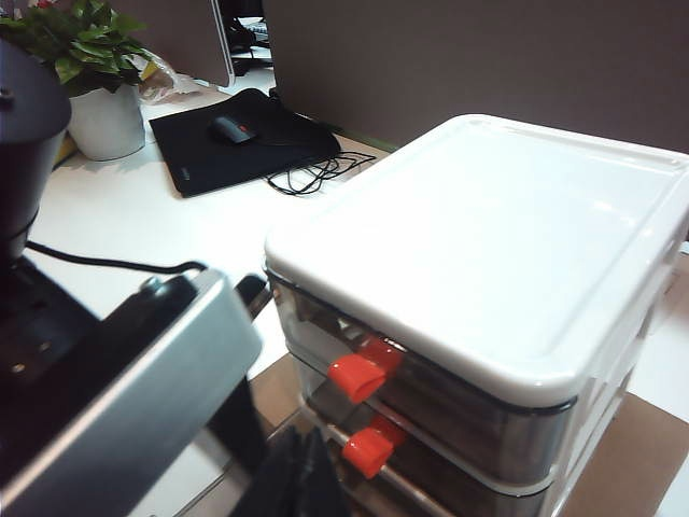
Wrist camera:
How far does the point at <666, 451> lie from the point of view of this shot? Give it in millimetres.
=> 277 mm
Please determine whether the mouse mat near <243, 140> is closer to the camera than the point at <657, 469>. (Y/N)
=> N
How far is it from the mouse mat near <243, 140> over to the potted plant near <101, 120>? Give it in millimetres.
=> 252 mm
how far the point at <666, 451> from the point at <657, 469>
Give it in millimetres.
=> 14 mm
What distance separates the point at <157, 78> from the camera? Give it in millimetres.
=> 1198 mm
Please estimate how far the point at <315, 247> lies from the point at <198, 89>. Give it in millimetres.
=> 1170 mm
